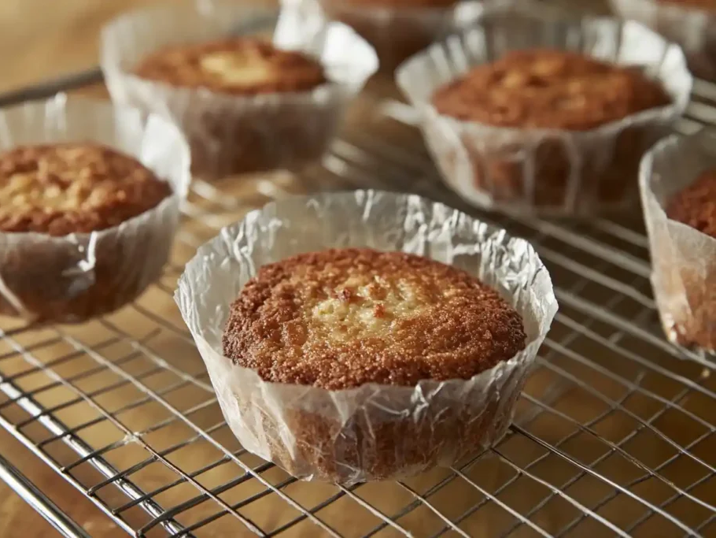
Operator: Could you tell me whether the translucent wrapper located at (363, 409) would fit into a gap 4.6 inches wide?
A) Yes
B) No
Robot: A
Operator: Exceeds 5 inches in width: the muffin located at (367, 333)?
A) Yes
B) No
Robot: B
Operator: Find the distance between the baked crust located at (368, 321) and the camera.
A) 16.5 inches
B) 11.5 inches
C) 34.1 inches
D) 23.7 inches
Robot: B
Operator: What is the maximum extent of the baked crust located at (368, 321)?
A) 1.4 inches
B) 4.1 inches
C) 2.4 inches
D) 0.8 inches
Robot: C
